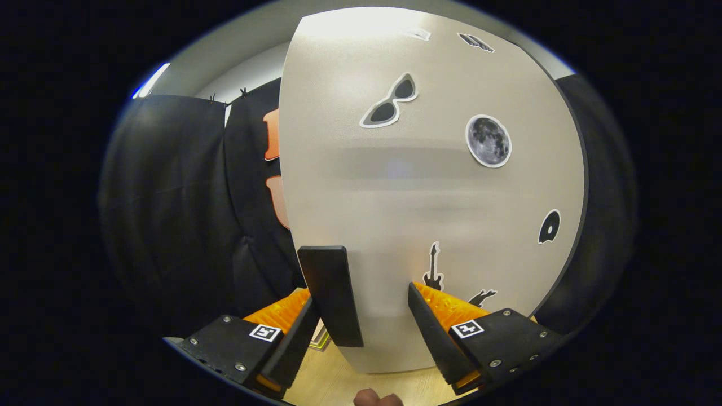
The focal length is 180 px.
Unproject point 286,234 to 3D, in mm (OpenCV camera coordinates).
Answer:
(-356, 123, 774)

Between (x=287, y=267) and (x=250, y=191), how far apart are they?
47.1 cm

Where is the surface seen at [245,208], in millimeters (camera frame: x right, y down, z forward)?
(-589, -9, 772)

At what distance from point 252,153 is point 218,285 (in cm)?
78.6

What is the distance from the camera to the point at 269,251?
0.815 m

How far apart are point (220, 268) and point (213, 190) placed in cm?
45.3

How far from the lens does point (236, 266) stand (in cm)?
73.5

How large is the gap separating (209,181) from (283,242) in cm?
53.7

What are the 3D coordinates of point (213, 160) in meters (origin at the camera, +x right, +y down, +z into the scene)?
(-0.794, -0.299, 0.684)

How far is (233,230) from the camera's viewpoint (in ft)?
2.484

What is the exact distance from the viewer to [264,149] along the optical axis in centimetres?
71.7

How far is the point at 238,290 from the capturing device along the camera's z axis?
0.723 meters

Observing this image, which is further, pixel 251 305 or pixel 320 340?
pixel 251 305

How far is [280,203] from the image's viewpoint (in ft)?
2.420

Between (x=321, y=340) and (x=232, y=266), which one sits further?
(x=232, y=266)

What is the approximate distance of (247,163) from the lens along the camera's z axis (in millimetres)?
745

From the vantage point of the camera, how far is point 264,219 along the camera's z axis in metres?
0.782

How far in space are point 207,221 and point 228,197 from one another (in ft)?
0.601

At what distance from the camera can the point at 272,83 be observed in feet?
2.164

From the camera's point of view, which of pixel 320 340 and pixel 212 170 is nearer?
pixel 320 340

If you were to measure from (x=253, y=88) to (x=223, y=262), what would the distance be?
1.115 meters
